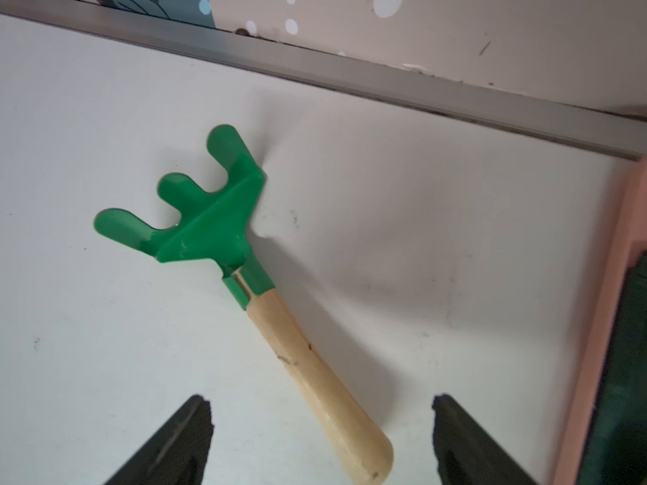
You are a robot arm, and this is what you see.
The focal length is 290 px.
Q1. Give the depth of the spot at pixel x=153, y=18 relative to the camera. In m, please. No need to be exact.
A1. 0.19

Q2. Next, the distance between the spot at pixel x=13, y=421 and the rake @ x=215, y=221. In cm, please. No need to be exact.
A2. 14

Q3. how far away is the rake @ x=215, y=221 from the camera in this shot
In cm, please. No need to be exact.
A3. 15

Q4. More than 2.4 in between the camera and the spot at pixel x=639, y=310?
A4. Yes.

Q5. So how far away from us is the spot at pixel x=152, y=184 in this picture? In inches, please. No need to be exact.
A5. 7

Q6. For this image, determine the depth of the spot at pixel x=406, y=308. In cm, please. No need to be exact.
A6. 15

